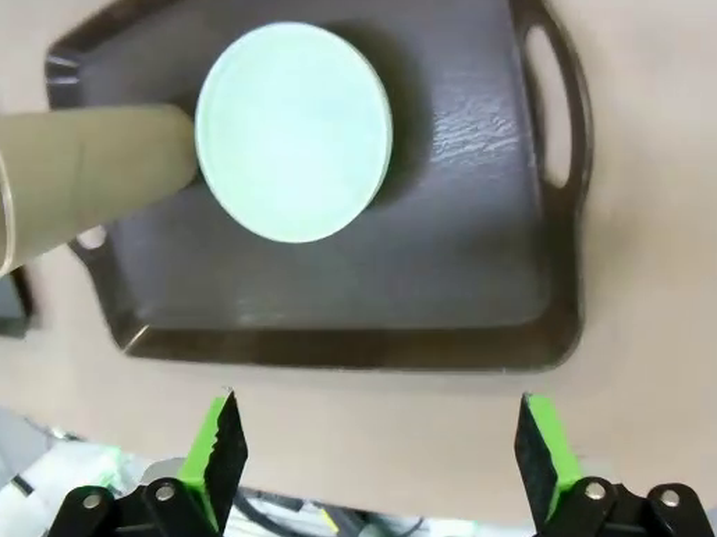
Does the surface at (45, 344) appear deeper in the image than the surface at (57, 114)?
Yes.

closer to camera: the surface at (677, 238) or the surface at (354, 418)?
The surface at (677, 238).

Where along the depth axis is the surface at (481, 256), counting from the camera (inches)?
11.4 inches.

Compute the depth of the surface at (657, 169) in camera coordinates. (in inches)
9.3 inches.

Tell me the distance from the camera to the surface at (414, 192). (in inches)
11.5 inches.

